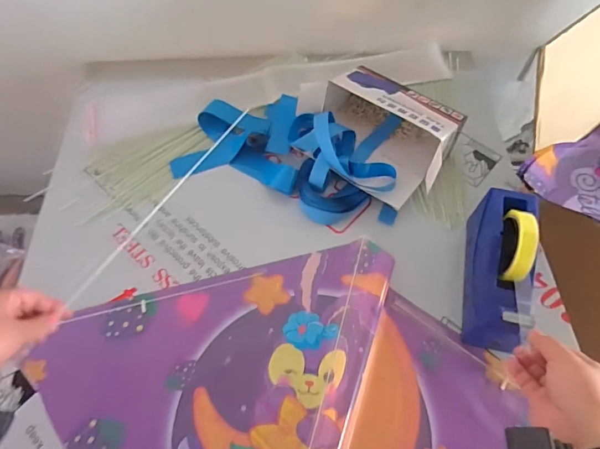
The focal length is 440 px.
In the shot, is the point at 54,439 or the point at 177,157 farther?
the point at 177,157

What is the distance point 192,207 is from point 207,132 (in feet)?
0.503

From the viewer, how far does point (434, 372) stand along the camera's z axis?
57.7cm

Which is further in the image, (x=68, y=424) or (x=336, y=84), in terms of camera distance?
(x=336, y=84)

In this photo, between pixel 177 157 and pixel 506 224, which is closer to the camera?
pixel 506 224

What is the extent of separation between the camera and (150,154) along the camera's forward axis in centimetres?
76.7

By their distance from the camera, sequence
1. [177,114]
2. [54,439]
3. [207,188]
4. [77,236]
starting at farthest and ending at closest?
1. [177,114]
2. [207,188]
3. [77,236]
4. [54,439]

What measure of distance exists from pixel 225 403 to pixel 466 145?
0.564m

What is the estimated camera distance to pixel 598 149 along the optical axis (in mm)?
718

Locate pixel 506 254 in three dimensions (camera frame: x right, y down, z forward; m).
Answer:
(0.267, 0.038, 0.571)

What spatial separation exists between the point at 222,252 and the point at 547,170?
503mm

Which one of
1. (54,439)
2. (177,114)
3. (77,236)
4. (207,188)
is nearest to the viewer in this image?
(54,439)

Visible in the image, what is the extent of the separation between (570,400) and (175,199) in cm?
58.1

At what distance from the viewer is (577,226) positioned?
2.091ft

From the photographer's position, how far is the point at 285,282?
64.0 centimetres

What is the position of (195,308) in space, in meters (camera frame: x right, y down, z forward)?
(-0.147, 0.119, 0.621)

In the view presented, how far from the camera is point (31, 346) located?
433 mm

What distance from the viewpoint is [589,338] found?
2.087ft

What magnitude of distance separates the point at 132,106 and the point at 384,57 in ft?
1.620

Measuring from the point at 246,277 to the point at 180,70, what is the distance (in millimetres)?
492

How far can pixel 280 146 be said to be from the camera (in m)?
0.741

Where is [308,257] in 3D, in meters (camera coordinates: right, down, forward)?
(0.013, 0.050, 0.660)

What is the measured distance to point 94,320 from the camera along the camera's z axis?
0.607 m
